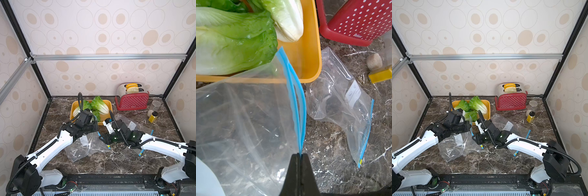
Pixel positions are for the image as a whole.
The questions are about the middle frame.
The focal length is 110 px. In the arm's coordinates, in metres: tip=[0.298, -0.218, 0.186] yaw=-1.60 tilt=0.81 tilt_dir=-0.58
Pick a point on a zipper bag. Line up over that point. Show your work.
Zipper bag: at (228, 119)
Where the gripper would land: (261, 136)
Offset right in the image ≈ -0.066 m
Offset up in the image ≈ 0.035 m
Image right, in the arm's axes = (cos(yaw), sin(yaw)) = (cos(-1.60), sin(-1.60)) = (-0.029, -1.000)
Image up, in the arm's axes = (-sin(yaw), cos(yaw)) = (1.000, -0.029)
Move = offset right * image right + offset up * image up = -0.066 * (-0.029, -1.000) + 0.035 * (1.000, -0.029) = (0.037, 0.065) m
New position = tip + move = (0.298, -0.218) + (0.037, 0.065) = (0.335, -0.153) m
Distance to move = sqrt(0.037^2 + 0.065^2) = 0.075 m
Already lined up (within 0.02 m)? 0.075 >= 0.02, so no
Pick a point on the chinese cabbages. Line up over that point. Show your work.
Chinese cabbages: at (211, 42)
Where the gripper would land: (261, 136)
Offset right in the image ≈ -0.090 m
Offset up in the image ≈ 0.129 m
Image right, in the arm's axes = (cos(yaw), sin(yaw)) = (cos(-1.60), sin(-1.60)) = (-0.029, -1.000)
Image up, in the arm's axes = (-sin(yaw), cos(yaw)) = (1.000, -0.029)
Move = offset right * image right + offset up * image up = -0.090 * (-0.029, -1.000) + 0.129 * (1.000, -0.029) = (0.132, 0.086) m
New position = tip + move = (0.298, -0.218) + (0.132, 0.086) = (0.430, -0.132) m
Distance to move = sqrt(0.132^2 + 0.086^2) = 0.158 m
Already lined up (within 0.02 m)? 0.158 >= 0.02, so no
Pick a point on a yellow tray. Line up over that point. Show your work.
Yellow tray: at (310, 50)
Where the gripper would land: (261, 136)
Offset right in the image ≈ 0.104 m
Offset up in the image ≈ 0.200 m
Image right, in the arm's axes = (cos(yaw), sin(yaw)) = (cos(-1.60), sin(-1.60)) = (-0.029, -1.000)
Image up, in the arm's axes = (-sin(yaw), cos(yaw)) = (1.000, -0.029)
Move = offset right * image right + offset up * image up = 0.104 * (-0.029, -1.000) + 0.200 * (1.000, -0.029) = (0.197, -0.110) m
New position = tip + move = (0.298, -0.218) + (0.197, -0.110) = (0.495, -0.328) m
Distance to move = sqrt(0.197^2 + (-0.110)^2) = 0.226 m
Already lined up (within 0.02 m)? 0.226 >= 0.02, so no
